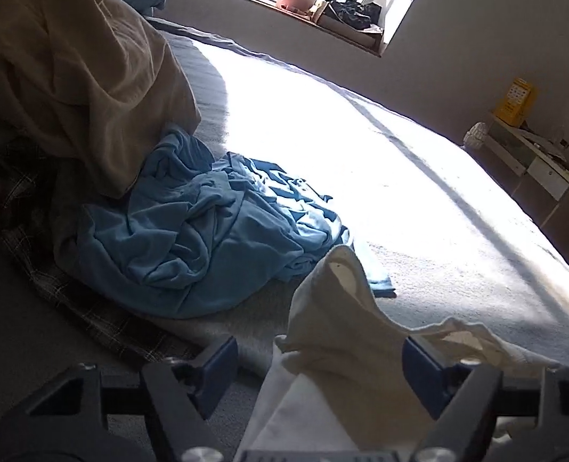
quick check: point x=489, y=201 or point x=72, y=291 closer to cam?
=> Point x=72, y=291 is closest.
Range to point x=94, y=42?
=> 29 cm from the camera.
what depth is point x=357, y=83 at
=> Its depth is about 202 cm.
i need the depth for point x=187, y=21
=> About 180 cm from the camera.
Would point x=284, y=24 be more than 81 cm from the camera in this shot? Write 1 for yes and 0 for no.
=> 1
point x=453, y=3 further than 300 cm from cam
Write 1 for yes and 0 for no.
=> 0
